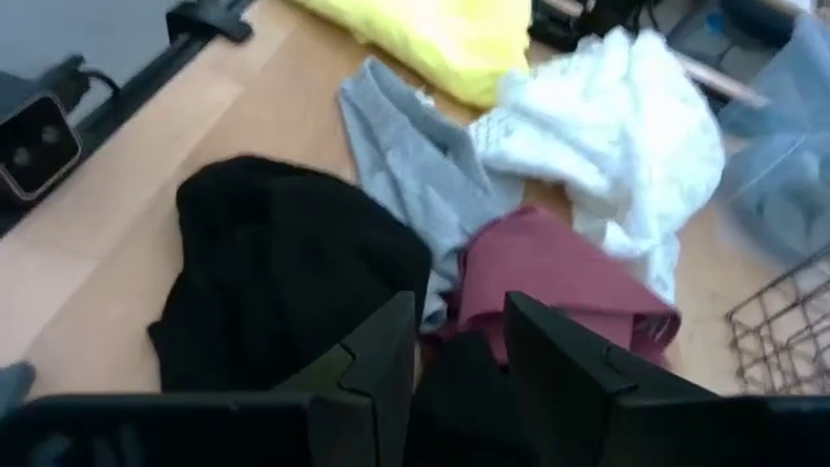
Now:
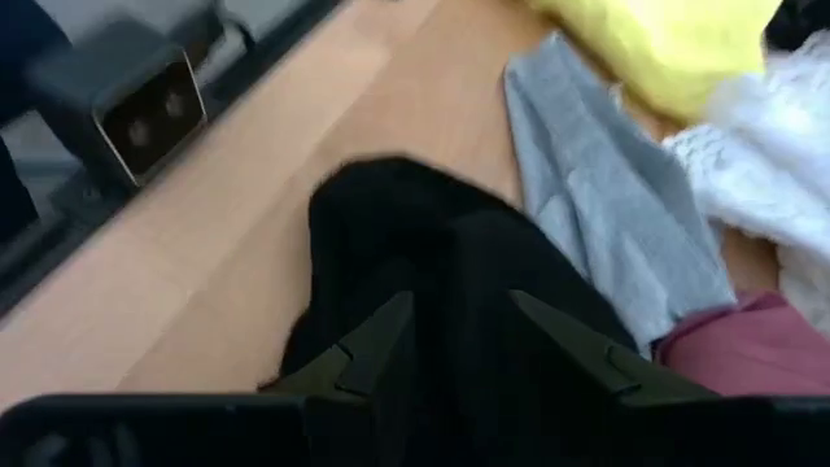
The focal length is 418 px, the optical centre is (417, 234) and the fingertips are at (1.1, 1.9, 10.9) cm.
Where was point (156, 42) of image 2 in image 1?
[28, 87]
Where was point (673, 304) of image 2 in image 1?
[463, 224]
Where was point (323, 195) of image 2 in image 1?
[186, 189]
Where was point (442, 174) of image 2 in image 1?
[281, 161]
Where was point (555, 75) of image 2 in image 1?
[368, 86]
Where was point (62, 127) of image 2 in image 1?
out of view
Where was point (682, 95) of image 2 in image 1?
[478, 90]
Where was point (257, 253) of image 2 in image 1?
[136, 245]
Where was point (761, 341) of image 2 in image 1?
[526, 237]
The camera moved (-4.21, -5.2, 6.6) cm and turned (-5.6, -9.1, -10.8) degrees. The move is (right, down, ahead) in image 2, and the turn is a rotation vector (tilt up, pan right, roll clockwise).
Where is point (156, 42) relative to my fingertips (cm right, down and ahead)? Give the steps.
Match in image 1: (28, 87)
Lens distortion: small
Corrected for the turn = (28, 87) rotated by (5.6, 9.1, 10.8) degrees = (157, 0)
Parallax in y = 0 - 42 = -42 px
Pixels from centre = 0 - 234 = -234 px
Depth = (focal length · move down - pixels from centre · move ahead) / parallax = (418 · (-5.2) - (-234) · 6.6) / (-42) = (-2173.6 - (-1544.4)) / (-42) = -629.2 / (-42) = 15.0 cm
Right of the camera ≈ -9.5 cm
Down from the camera ≈ -7.0 cm
From the fingertips = (right, down, depth) - fingertips = (-9.5, -7.0, 15.0) - (1.1, 1.9, 10.9) = (-10.6, -8.9, 4.1) cm
Between the fingers? no
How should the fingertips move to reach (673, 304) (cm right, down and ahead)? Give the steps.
Match in image 1: (463, 224)
Lens distortion: small
Corrected for the turn = (463, 224) rotated by (5.6, 9.1, 10.8) degrees = (537, 198)
Parallax in x = 537 - 673 = -136 px
Pixels from centre = 537 - 417 = 120 px
Depth = (focal length · move right - pixels from centre · move ahead) / parallax = (418 · (-4.21) - 120 · 6.6) / (-136) = (-1759.78 - 792) / (-136) = -2551.78 / (-136) = 18.8 cm
Right of the camera ≈ 11.7 cm
Down from the camera ≈ 3.2 cm
From the fingertips = (right, down, depth) - fingertips = (11.7, 3.2, 18.8) - (1.1, 1.9, 10.9) = (10.6, 1.3, 7.9) cm
Between the fingers? no
